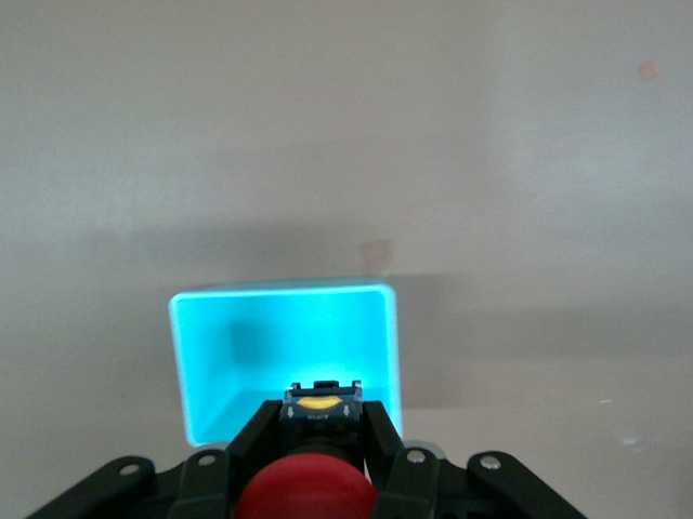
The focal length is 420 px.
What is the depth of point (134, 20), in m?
0.320
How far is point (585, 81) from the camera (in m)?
0.295
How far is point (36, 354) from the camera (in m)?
0.373
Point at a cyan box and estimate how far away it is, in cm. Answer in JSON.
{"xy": [249, 340], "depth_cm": 35.1}
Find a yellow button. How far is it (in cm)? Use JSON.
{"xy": [309, 402], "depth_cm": 14.2}
